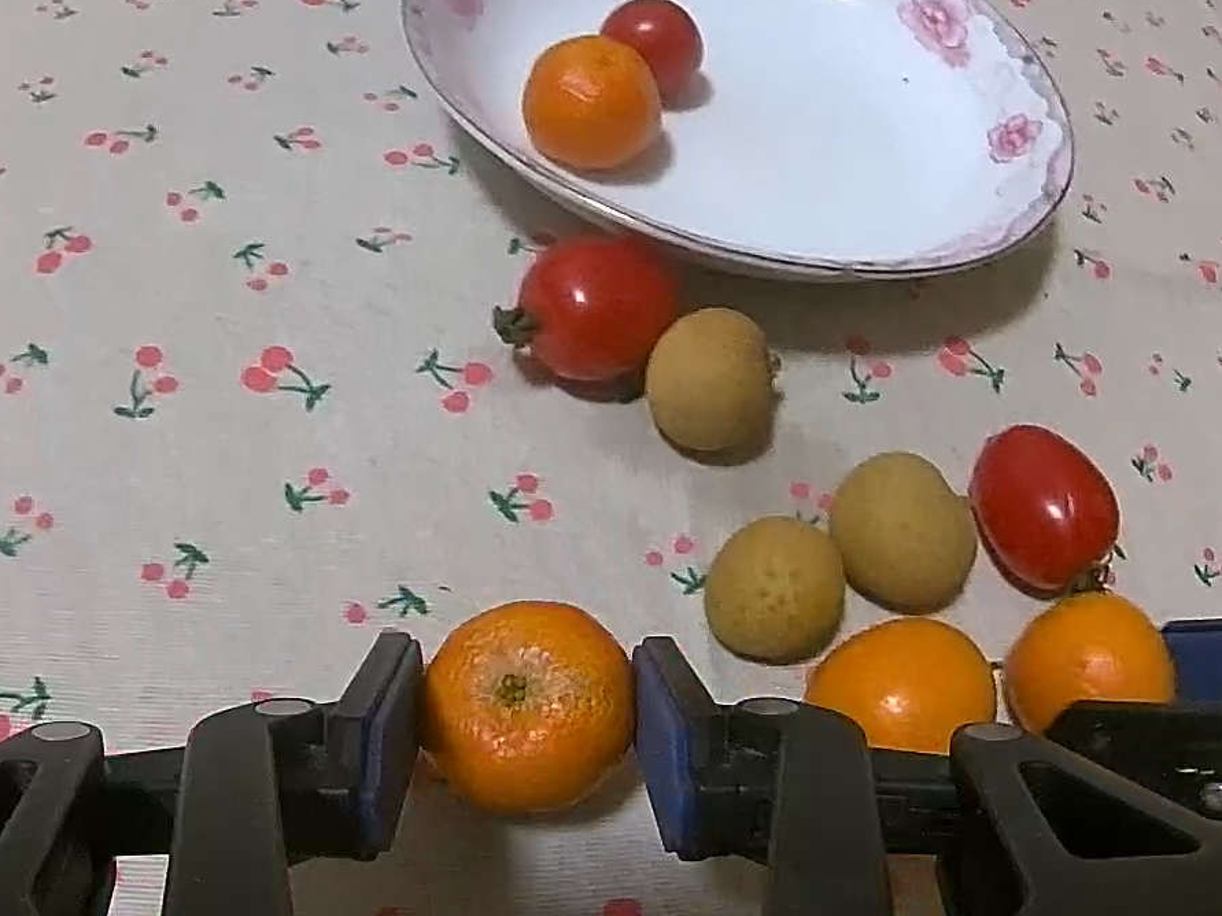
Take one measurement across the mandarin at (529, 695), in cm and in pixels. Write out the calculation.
Physical size ~ 3.2 cm
Endpoints: (529, 601), (529, 815)
Size in the image = 815 - 601 = 214 px
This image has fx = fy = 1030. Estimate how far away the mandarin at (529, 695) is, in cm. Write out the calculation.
Distance = focal length * physical size / size in the image = 1030 * 3.2 / 214 = 15.4 cm
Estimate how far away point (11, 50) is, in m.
0.274
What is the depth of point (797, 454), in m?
0.218
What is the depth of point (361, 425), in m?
0.211
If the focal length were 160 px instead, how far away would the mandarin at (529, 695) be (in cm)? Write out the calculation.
Distance = focal length * physical size / size in the image = 160 * 3.2 / 214 = 2.4 cm
